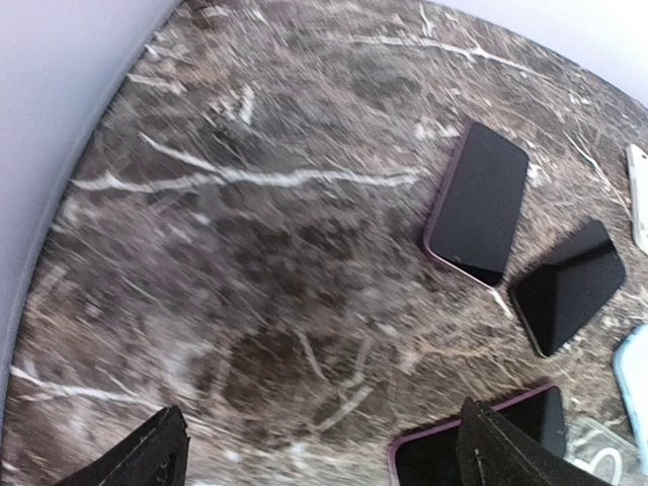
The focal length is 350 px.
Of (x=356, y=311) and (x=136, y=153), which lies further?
(x=136, y=153)

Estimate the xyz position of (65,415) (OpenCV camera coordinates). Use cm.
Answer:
(-17.9, 12.3, 18.3)

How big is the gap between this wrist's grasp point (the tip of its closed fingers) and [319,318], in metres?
0.130

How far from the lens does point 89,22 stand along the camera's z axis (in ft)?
0.800

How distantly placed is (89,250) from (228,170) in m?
0.123

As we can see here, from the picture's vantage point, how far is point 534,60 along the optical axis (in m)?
0.339

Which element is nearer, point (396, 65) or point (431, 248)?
point (431, 248)

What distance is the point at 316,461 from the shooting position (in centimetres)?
19.3

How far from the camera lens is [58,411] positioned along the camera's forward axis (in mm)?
183

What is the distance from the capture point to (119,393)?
0.637 feet

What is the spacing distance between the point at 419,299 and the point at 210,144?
19.6 centimetres

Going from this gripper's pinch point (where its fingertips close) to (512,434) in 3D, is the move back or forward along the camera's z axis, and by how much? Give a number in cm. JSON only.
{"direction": "back", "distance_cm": 2.6}

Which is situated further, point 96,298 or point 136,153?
point 136,153

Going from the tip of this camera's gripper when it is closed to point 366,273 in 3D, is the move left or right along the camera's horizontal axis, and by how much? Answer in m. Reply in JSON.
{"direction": "right", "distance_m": 0.032}

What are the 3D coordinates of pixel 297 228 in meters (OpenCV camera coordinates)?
(-0.013, -0.011, 0.241)

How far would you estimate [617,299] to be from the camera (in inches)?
9.66

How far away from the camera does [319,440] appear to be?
19.7 centimetres

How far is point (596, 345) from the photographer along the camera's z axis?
0.753 ft

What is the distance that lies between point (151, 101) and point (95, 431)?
0.271 m

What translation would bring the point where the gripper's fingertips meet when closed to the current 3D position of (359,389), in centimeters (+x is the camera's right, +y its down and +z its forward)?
(2.6, 3.9, 11.7)

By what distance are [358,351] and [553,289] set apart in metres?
0.168

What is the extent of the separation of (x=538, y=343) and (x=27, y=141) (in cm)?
44.7

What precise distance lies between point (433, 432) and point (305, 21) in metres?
0.389

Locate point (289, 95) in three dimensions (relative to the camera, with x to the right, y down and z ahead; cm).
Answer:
(-2.3, -12.7, 27.9)

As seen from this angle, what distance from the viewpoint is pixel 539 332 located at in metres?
0.223
